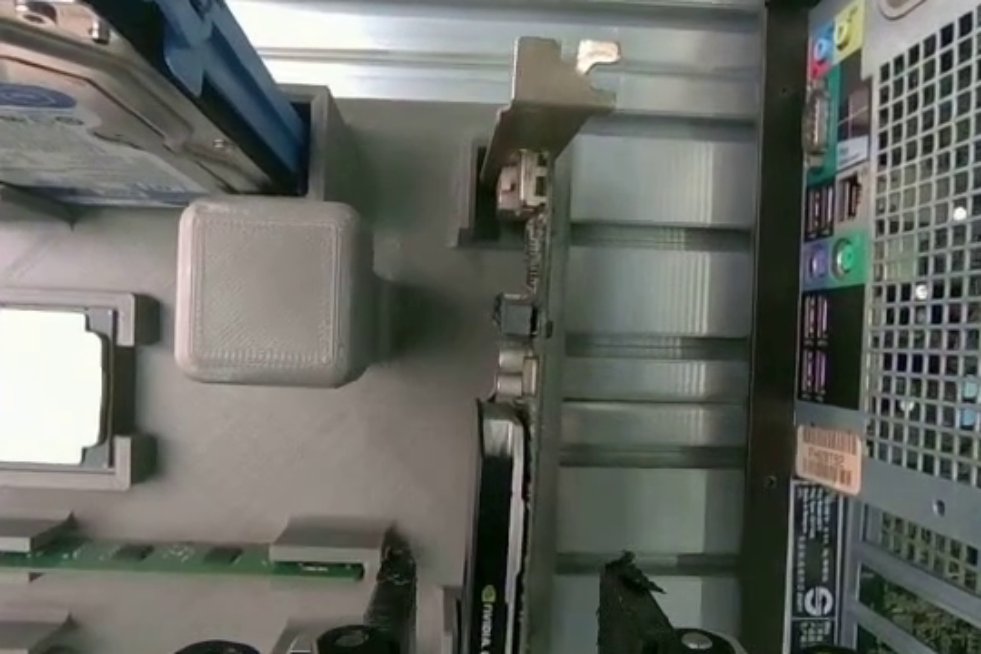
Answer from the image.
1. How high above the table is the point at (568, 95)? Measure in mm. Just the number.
125
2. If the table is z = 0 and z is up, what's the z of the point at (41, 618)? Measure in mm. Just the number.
0
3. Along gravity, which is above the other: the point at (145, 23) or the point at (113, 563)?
point at (145, 23)
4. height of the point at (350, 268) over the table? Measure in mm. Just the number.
142
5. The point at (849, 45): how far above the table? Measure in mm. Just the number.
45
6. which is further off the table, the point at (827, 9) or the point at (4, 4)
point at (4, 4)
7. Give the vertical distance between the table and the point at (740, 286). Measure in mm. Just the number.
0
